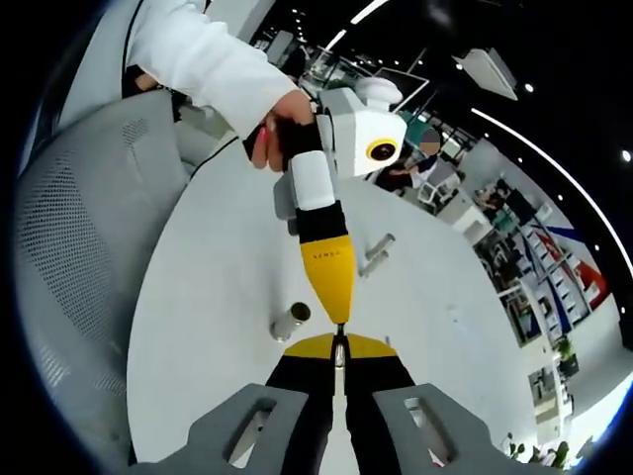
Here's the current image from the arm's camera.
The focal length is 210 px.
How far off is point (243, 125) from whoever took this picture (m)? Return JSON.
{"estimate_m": 0.152}
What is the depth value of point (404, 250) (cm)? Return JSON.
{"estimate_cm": 49.4}
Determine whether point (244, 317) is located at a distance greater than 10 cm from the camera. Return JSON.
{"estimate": true}
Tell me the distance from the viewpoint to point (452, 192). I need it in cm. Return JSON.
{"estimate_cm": 299.6}
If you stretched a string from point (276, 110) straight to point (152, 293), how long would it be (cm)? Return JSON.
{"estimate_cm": 22.0}
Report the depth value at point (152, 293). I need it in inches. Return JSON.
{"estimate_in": 6.5}
